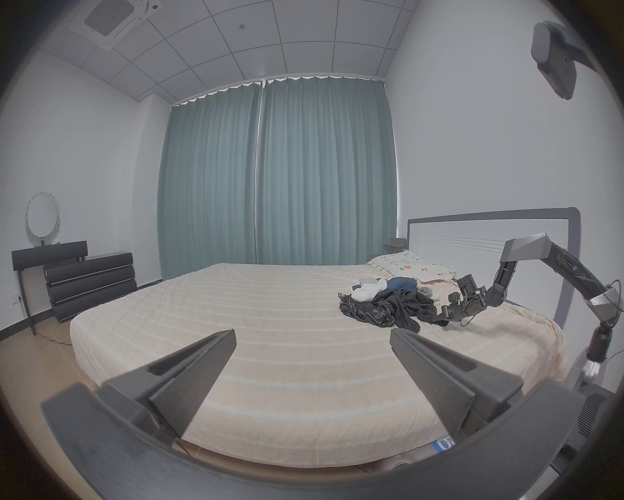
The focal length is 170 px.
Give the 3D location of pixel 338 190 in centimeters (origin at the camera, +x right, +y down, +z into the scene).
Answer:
(31.5, -67.7, 186.4)

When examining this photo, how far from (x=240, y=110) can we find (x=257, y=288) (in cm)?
233.2

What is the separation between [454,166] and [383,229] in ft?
3.714

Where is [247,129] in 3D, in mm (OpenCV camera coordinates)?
(-816, -1536, 1791)

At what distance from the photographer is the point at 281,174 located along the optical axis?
1.859 metres

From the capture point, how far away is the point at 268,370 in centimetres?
35.7

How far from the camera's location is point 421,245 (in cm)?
132.4

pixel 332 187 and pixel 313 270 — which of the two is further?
pixel 332 187

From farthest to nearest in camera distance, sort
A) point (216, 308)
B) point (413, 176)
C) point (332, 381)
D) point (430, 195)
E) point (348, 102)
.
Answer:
point (348, 102), point (413, 176), point (430, 195), point (216, 308), point (332, 381)

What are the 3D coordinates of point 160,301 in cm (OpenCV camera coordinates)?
(-75.9, 26.0, 65.0)

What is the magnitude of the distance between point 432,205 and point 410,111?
1054 mm

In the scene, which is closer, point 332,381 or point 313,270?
point 332,381

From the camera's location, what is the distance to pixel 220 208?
6.308ft

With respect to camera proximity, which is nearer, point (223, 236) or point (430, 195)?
point (430, 195)

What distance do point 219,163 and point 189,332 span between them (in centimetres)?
210.7

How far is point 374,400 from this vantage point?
0.260 metres

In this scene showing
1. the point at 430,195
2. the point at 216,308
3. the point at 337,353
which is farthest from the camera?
the point at 430,195

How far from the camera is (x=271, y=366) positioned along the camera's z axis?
37.4cm

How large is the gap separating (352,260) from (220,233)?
65.60 inches

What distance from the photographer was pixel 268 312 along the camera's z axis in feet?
2.189

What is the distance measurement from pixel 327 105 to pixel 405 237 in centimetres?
188.6

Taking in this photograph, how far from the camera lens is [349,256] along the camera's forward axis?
1957 mm

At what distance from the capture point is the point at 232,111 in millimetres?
1761
